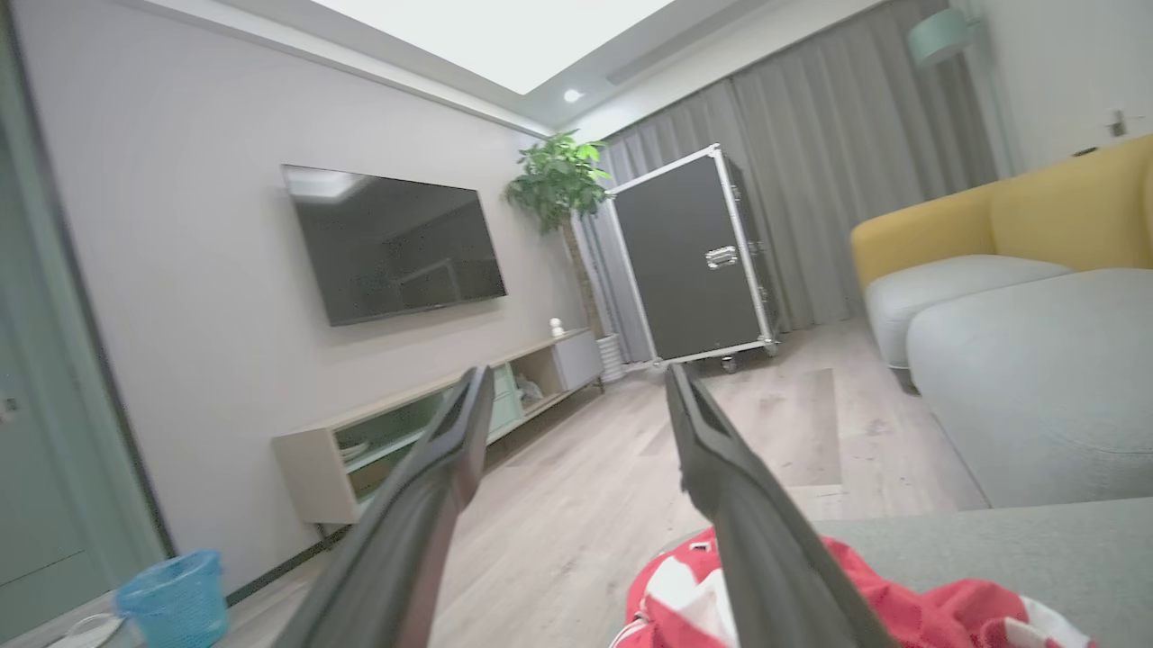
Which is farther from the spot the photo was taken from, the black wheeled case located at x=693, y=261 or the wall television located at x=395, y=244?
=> the black wheeled case
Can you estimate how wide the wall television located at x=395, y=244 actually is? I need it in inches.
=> 28.8 inches
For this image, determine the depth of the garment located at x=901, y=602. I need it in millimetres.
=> 228 millimetres
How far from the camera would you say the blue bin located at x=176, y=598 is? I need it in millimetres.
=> 1203 millimetres
